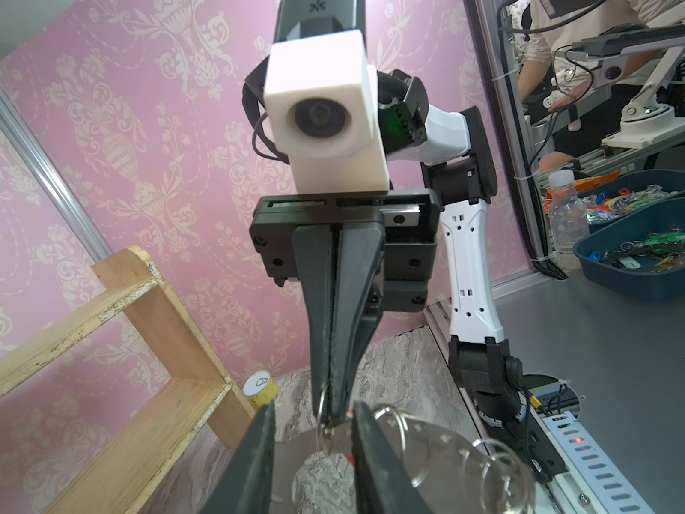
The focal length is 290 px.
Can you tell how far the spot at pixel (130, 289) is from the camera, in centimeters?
39.3 centimeters
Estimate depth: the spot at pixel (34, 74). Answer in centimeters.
56.9 centimeters
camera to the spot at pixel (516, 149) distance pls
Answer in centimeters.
63.1 centimeters
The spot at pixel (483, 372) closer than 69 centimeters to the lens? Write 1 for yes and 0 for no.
1
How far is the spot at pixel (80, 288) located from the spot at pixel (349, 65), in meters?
0.861 meters
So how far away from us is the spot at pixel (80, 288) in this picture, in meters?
0.642 meters
